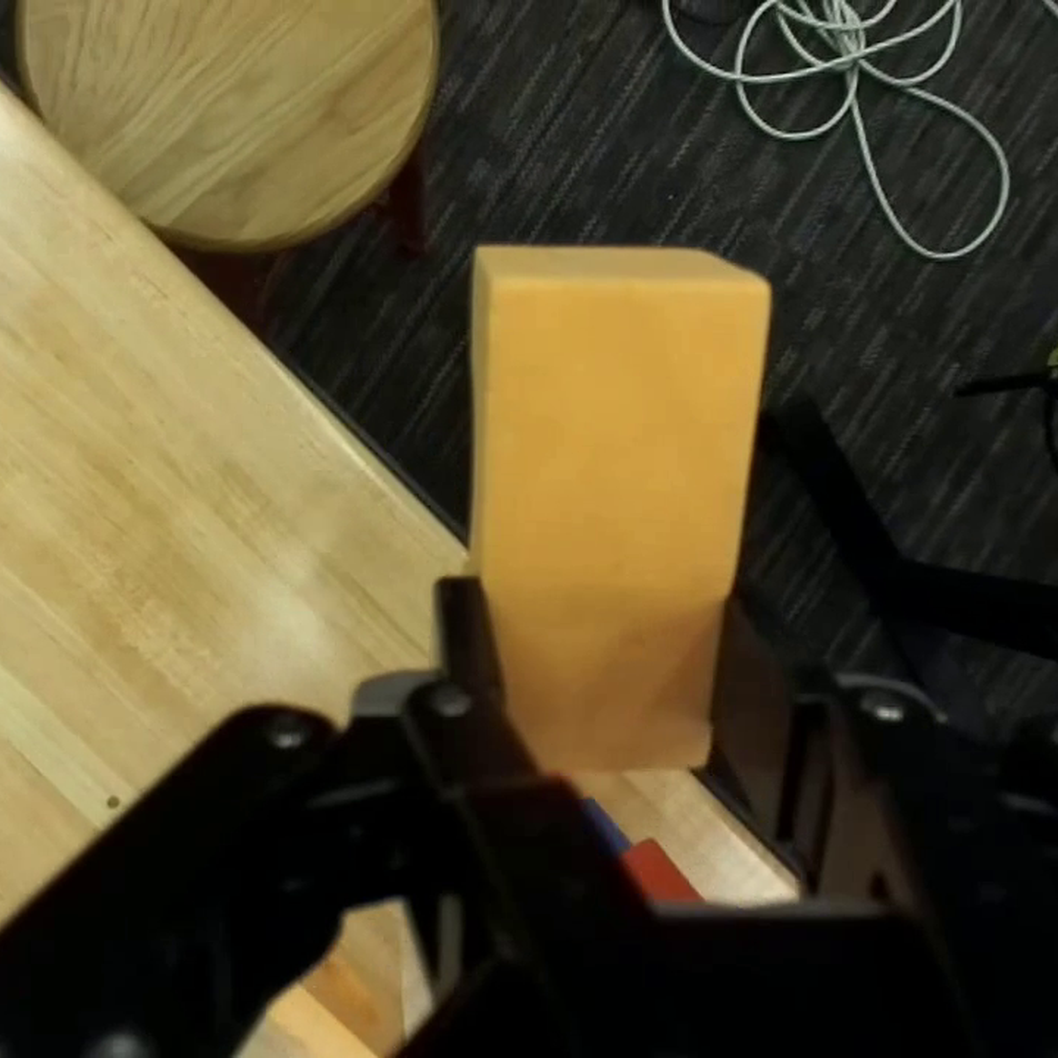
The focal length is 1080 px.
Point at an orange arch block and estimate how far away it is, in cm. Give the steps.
Position in the image: (622, 441)
Endpoints: (615, 772), (621, 248)
Apparent size = √((621 − 615)² + (772 − 248)²) = 524 px
Actual size ≈ 8.1 cm
Distance from the camera = focal length × actual size / apparent size = 1080 × 8.1 / 524 = 16.7 cm
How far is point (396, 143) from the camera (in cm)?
85.9
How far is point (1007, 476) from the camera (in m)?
1.590
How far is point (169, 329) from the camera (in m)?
0.556
